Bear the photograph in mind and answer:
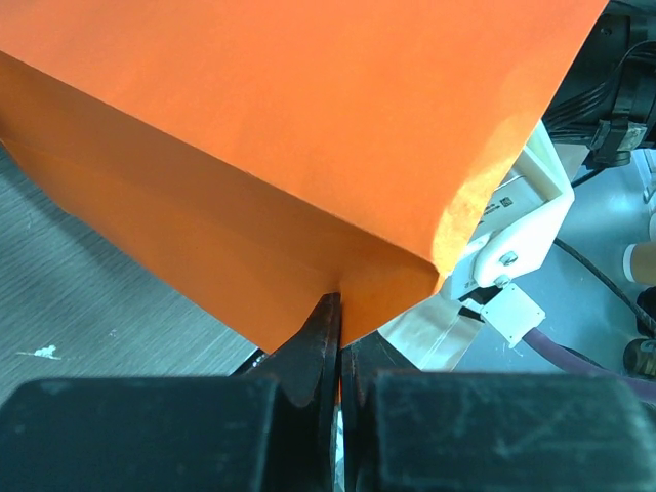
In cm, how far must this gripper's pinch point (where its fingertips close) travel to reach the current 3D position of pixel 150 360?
22.0

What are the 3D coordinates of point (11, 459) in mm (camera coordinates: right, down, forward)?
(-22, 15, 31)

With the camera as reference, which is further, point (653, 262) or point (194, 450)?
point (653, 262)

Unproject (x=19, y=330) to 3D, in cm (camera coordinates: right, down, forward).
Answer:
(-18.9, 5.2, 27.7)

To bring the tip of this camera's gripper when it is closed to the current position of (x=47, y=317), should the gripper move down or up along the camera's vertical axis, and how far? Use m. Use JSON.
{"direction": "down", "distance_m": 0.026}

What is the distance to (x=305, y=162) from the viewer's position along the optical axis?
106mm

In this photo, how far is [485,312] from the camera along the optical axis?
17.8cm

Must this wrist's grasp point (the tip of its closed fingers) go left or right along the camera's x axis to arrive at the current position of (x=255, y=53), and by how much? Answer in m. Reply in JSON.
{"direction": "left", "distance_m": 0.023}

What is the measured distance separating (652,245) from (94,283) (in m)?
0.760

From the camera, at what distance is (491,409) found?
3.2 centimetres

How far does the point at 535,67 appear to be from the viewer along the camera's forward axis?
0.324ft

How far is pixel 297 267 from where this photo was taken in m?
0.129

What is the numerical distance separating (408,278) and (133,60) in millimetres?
103

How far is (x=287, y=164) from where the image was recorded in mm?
107

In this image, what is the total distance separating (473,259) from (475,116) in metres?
0.064

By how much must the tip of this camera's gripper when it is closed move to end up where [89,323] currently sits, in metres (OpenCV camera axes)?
(-0.161, 0.032, 0.148)

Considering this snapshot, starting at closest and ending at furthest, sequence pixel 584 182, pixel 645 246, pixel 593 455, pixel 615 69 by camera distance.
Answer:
pixel 593 455, pixel 615 69, pixel 584 182, pixel 645 246

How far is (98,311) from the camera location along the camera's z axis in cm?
30.0

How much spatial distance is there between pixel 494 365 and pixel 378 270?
1.550ft

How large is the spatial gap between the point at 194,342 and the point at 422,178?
0.278 m

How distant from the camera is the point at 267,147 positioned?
11.0 cm

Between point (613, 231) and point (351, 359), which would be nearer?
point (351, 359)

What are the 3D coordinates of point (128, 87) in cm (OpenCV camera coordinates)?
(-5.8, -4.6, 13.0)

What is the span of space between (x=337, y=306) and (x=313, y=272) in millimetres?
12

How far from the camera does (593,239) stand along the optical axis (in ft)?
2.116

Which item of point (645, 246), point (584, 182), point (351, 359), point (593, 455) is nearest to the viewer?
point (593, 455)

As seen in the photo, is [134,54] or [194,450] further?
[134,54]
